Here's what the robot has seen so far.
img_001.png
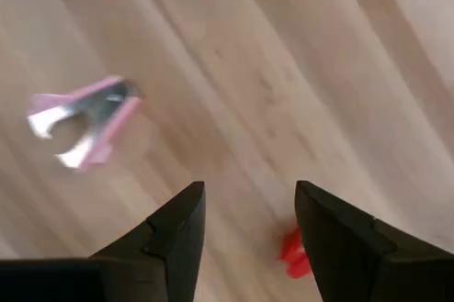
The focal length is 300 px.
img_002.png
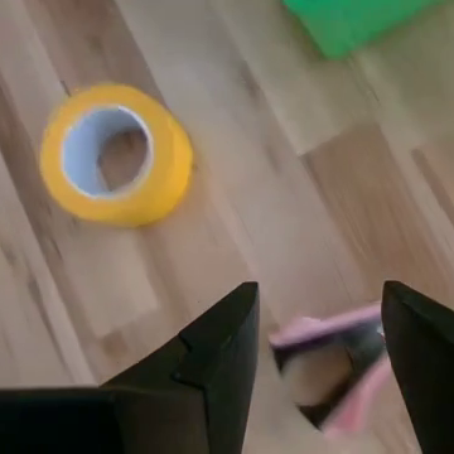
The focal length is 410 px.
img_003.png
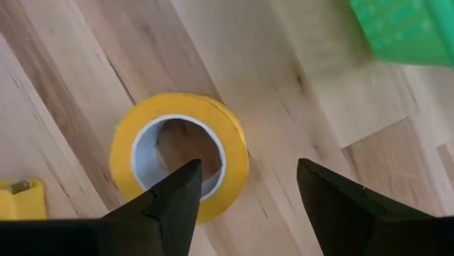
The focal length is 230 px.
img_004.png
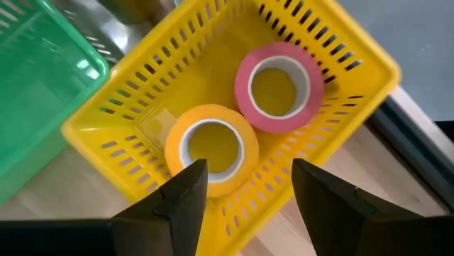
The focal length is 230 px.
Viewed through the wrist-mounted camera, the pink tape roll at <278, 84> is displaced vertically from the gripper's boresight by 25 mm up.
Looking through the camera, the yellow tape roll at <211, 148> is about 172 mm away.
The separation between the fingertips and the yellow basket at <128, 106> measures 92 mm.
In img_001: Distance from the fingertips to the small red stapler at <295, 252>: 87 mm.
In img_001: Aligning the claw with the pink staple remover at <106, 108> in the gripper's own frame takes 83 mm left and 12 mm up.
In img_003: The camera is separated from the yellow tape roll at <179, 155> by 126 mm.
